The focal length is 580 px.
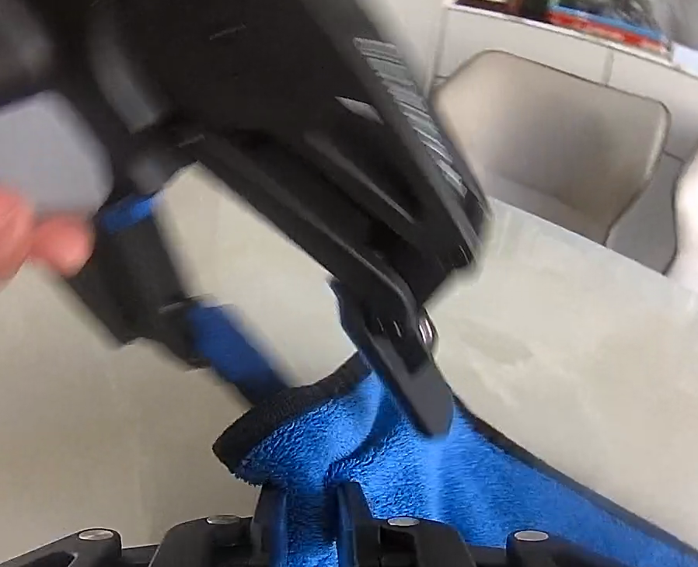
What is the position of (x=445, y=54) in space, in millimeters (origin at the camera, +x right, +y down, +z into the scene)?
(233, -551, 1305)

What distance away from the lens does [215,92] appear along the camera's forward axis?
0.338ft

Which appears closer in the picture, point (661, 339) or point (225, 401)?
point (225, 401)

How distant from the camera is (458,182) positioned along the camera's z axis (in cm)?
10.9

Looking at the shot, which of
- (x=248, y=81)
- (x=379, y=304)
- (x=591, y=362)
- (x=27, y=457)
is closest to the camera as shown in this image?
(x=248, y=81)

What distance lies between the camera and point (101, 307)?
0.154 meters

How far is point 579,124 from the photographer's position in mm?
969

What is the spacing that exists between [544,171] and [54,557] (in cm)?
106.6

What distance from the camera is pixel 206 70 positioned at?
0.100 meters

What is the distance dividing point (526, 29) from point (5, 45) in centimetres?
127.7

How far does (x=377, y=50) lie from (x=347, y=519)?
0.284ft

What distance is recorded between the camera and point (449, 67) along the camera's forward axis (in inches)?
51.44

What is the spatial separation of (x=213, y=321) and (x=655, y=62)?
1.165 meters

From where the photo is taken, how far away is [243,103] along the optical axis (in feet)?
0.339

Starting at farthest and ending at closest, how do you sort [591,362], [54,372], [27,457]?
[591,362] → [54,372] → [27,457]

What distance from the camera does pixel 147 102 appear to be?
0.107 metres

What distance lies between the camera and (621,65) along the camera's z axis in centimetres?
104.9

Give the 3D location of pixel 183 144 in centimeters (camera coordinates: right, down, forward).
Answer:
(-3.3, -2.9, 11.4)

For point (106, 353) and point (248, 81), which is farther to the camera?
point (106, 353)

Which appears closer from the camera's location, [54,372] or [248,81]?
[248,81]

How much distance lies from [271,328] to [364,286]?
178mm

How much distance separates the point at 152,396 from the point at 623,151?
91.7cm

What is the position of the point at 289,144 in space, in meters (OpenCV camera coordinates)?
(-0.011, -0.026, 0.106)
